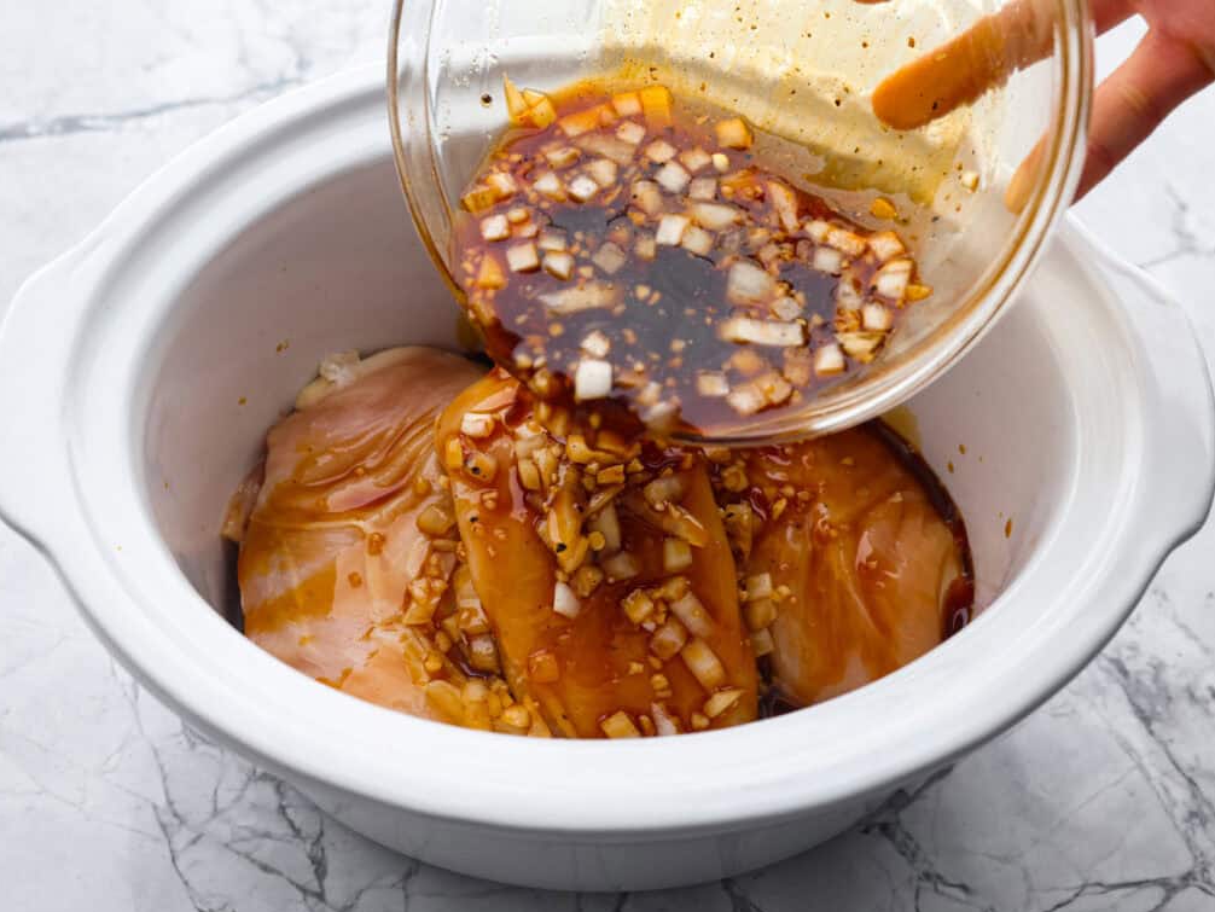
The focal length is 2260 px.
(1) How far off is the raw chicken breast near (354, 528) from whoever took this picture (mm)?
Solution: 679 mm.
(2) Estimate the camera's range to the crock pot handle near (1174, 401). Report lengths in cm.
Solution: 60.2 cm.
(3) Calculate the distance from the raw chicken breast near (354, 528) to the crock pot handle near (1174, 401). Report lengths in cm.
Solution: 24.3 cm.
